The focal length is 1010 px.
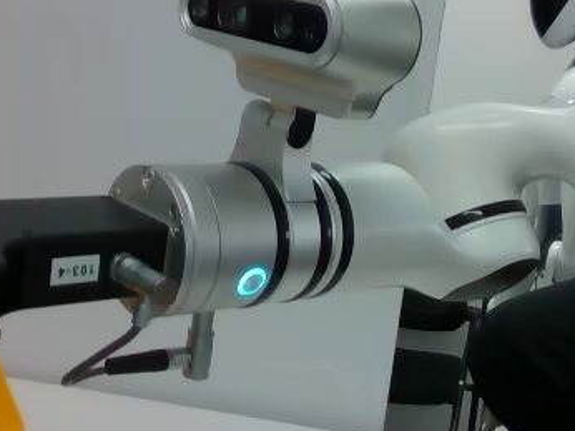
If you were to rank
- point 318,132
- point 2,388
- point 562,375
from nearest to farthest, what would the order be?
point 2,388, point 318,132, point 562,375

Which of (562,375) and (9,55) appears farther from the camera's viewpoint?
(562,375)

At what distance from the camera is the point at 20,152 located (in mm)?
848

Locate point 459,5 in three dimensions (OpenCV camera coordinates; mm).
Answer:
(462, -564, 2737)

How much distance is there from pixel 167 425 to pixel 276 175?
408mm

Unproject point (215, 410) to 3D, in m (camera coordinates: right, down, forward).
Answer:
(-0.060, 0.161, 0.835)

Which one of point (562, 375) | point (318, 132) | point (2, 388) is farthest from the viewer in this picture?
point (562, 375)

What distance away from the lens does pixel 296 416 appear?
0.83 metres

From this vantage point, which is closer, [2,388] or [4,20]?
[2,388]

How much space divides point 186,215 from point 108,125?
47.6cm

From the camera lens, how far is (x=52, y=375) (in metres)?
0.85

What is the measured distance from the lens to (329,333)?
32.28 inches

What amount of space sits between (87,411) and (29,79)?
0.28 metres

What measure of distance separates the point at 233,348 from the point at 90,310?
0.409 ft

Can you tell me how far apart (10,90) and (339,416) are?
1.257 ft

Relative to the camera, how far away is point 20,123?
0.85 metres

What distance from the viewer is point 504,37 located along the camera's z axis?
8.932ft

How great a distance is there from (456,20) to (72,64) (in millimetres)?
2045

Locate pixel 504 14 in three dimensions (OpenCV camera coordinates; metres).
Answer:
(0.579, -0.538, 2.719)

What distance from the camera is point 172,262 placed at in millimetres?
377

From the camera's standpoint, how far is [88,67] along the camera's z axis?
0.84m

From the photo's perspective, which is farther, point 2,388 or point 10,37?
point 10,37

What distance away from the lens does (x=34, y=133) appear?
2.772ft
